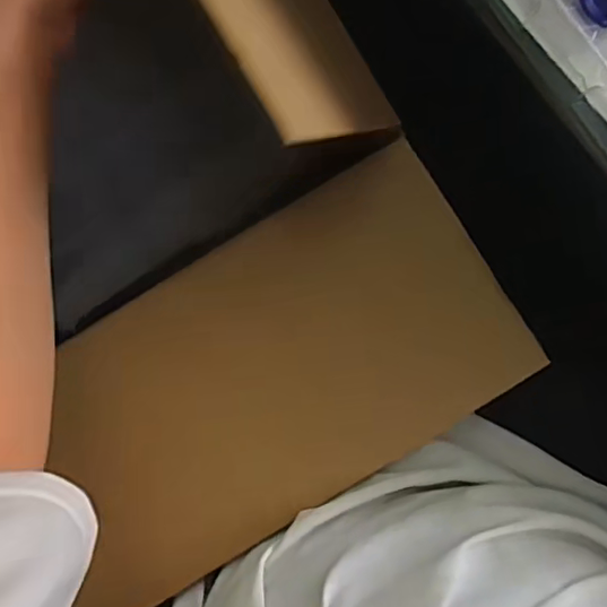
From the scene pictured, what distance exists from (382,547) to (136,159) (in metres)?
0.472

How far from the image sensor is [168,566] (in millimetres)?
484

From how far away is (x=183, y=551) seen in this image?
490 millimetres

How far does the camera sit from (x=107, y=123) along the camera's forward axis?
647 mm

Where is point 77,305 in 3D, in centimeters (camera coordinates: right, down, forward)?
(-22.4, -0.1, 65.6)

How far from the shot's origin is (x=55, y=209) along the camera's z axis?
0.643m

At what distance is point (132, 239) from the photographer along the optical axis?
0.673 m

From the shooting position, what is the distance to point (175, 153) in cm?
67.2

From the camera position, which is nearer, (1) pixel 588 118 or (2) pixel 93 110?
(1) pixel 588 118

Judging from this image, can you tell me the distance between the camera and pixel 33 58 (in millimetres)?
319

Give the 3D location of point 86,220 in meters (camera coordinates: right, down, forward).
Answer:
(-0.217, -0.086, 0.655)

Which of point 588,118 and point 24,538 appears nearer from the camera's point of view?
point 24,538

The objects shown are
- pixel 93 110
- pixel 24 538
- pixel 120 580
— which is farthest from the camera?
pixel 93 110

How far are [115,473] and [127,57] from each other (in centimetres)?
39.8

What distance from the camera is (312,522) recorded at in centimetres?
39.0

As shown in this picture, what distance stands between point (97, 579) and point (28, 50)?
0.350m

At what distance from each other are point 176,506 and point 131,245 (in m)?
0.288

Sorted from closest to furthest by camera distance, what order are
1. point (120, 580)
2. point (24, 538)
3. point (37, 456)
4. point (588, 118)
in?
point (24, 538), point (588, 118), point (37, 456), point (120, 580)

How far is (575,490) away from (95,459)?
33.8 cm

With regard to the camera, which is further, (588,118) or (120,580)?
(120,580)

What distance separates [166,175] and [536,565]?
0.508 m

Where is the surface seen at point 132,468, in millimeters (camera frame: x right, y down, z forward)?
(-126, 121, 497)

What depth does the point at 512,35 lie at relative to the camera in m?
0.310
